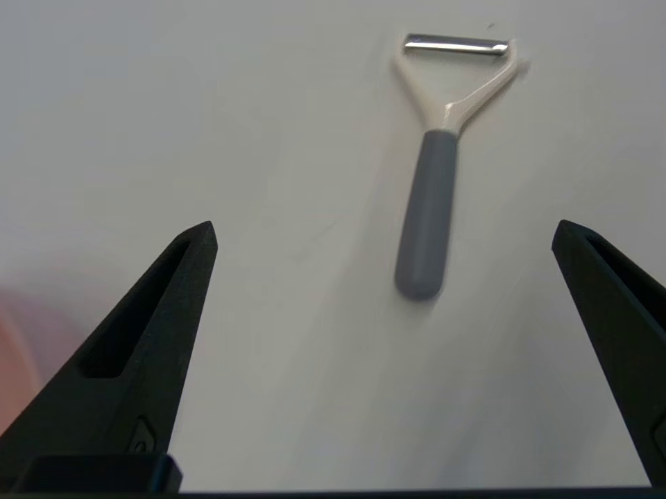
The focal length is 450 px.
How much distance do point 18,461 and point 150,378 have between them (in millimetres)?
22

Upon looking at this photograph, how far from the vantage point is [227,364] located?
244 mm

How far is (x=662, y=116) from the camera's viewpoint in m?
0.22

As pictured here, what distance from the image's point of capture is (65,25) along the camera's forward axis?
0.28 metres

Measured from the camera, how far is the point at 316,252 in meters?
0.24

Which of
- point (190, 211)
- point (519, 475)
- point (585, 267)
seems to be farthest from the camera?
point (190, 211)

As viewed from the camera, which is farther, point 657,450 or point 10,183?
point 10,183

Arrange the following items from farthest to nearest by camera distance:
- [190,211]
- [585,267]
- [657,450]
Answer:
[190,211]
[585,267]
[657,450]

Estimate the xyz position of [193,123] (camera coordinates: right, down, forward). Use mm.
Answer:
(-80, -73, 262)

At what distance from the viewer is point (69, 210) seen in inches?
10.66

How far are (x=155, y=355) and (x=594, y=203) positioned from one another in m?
0.22

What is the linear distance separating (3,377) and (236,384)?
0.12m

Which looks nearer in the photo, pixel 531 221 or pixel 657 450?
pixel 657 450

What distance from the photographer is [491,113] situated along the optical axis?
0.764 ft

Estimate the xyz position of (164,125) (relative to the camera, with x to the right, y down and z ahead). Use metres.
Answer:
(-0.098, -0.072, 0.266)

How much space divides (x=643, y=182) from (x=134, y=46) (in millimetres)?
294

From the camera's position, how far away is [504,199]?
227mm

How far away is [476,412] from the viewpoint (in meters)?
0.22

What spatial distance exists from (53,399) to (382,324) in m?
0.18

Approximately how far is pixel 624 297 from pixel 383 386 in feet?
0.52

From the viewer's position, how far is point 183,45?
10.58 inches

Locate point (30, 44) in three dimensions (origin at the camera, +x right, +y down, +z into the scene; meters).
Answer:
(-0.187, -0.127, 0.287)

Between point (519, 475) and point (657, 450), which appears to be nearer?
point (657, 450)
